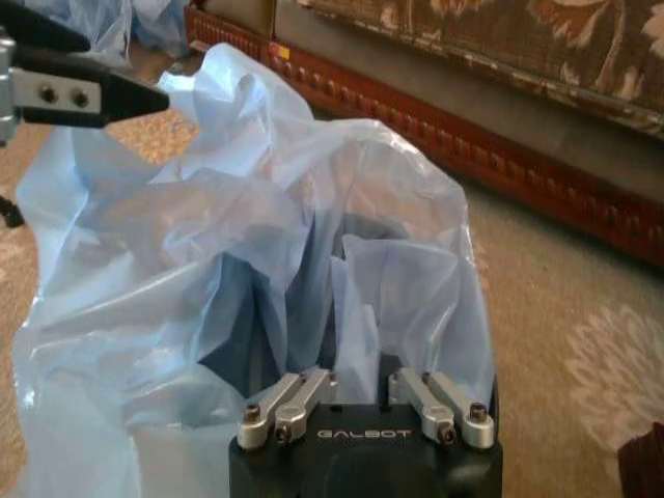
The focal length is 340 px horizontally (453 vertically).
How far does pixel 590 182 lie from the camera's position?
66.8 cm

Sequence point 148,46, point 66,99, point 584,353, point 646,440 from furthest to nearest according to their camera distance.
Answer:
point 148,46, point 584,353, point 646,440, point 66,99

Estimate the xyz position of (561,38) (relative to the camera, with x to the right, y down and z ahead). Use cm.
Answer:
(36.0, -25.7, 53.1)

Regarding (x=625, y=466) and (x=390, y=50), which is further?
(x=390, y=50)

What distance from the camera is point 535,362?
0.582m

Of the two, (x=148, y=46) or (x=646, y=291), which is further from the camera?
(x=148, y=46)

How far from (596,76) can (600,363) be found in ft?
1.217

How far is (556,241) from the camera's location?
0.802m

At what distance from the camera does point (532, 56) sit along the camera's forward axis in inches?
21.85

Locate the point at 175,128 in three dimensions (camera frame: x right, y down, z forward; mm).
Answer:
(-404, -240, 849)

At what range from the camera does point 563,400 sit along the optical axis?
543 millimetres

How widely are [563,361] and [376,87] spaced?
0.561 m

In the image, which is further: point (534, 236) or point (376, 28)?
point (534, 236)

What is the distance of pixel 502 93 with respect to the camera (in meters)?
0.671

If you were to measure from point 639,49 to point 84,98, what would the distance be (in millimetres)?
688

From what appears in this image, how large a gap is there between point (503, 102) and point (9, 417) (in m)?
0.874

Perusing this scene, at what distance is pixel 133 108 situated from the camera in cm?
16.2

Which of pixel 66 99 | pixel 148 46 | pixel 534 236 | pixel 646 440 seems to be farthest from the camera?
pixel 148 46

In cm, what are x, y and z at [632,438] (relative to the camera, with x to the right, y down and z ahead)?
(46.0, 21.4, 51.8)

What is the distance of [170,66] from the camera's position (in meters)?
1.053

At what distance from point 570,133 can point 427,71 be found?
0.956ft

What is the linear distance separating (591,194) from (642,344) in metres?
0.235

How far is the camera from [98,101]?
148 millimetres
